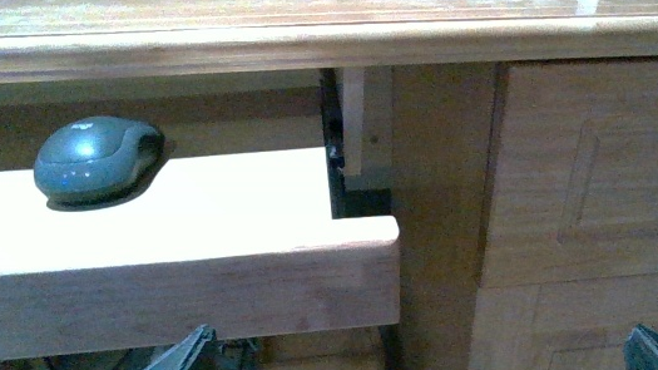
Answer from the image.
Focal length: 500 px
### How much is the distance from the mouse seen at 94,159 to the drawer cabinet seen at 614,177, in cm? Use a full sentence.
The drawer cabinet seen at 614,177 lies at a distance from the mouse seen at 94,159 of about 36.0 centimeters.

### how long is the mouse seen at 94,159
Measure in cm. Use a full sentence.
The longest measurement of the mouse seen at 94,159 is around 7.8 centimeters.

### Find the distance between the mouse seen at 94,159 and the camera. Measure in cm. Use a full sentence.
The camera sees the mouse seen at 94,159 at a depth of 26.2 centimeters.

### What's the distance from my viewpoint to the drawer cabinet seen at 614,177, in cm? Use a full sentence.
The estimated depth of the drawer cabinet seen at 614,177 from the camera is 39.1 centimeters.

